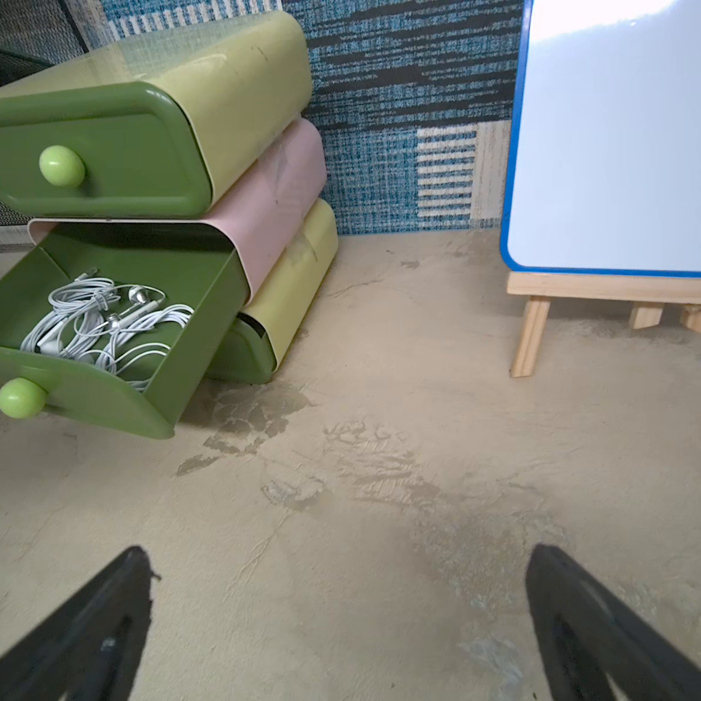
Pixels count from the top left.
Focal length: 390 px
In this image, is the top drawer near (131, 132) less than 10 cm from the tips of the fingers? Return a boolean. False
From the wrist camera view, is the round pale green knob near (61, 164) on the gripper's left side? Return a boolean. True
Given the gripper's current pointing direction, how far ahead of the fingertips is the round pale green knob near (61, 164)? Approximately 21.3 cm.
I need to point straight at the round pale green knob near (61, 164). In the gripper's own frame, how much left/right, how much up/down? Left 18.3 cm and up 7.3 cm.
